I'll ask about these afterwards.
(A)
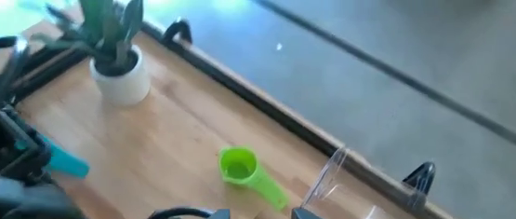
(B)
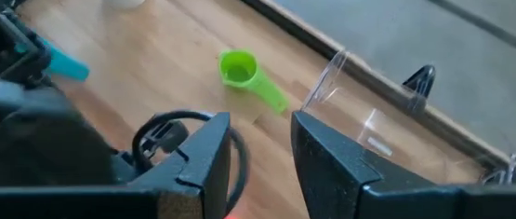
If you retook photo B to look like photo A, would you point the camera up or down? up
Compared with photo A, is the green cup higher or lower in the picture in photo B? higher
